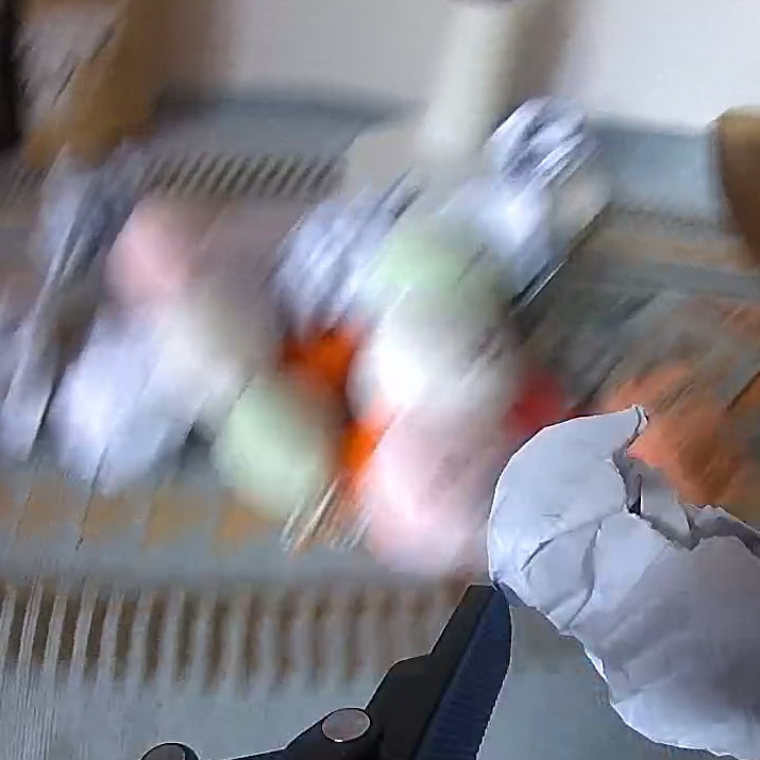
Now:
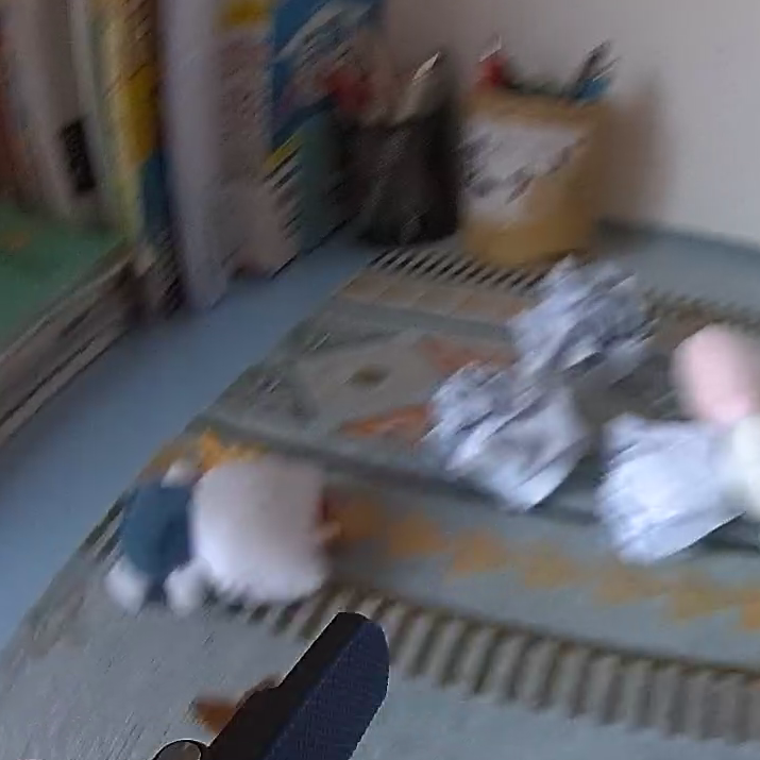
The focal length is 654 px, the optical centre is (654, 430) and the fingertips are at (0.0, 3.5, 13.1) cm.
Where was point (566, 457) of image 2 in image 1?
[41, 382]
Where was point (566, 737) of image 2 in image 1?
[60, 702]
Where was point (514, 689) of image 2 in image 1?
[16, 655]
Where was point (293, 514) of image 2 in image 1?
out of view
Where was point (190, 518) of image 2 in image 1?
out of view
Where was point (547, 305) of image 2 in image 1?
[59, 206]
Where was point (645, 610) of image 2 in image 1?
[124, 543]
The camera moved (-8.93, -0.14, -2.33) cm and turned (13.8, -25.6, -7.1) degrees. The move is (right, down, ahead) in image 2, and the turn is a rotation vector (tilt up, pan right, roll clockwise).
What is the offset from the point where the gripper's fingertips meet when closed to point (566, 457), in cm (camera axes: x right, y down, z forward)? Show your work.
Same point in image 1: (41, 382)
Lens distortion: too large to triangulate
Estimated depth ≈ 24.6 cm
Right of the camera = (x − centre x) × depth ÷ focal length = (566 − 654) × 24.6 ÷ 654 = -3.3 cm
Down from the camera = (y − centre y) × depth ÷ focal length = (457 − 430) × 24.6 ÷ 654 = 1.0 cm
From the fingertips = (right, down, depth) − fingertips = (-3.3, 1.0, 24.6) − (0.0, 3.5, 13.1) = (-3.3, -2.5, 11.5) cm
Between the fingers? no
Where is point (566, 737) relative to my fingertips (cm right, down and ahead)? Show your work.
Same point in image 1: (60, 702)
Lens distortion: too large to triangulate
Estimated depth ≈ 18.0 cm
Right of the camera ≈ -2.7 cm
Down from the camera ≈ 9.2 cm
From the fingertips = (right, down, depth) − fingertips = (-2.7, 9.2, 18.0) − (0.0, 3.5, 13.1) = (-2.7, 5.7, 4.9) cm
Between the fingers? no
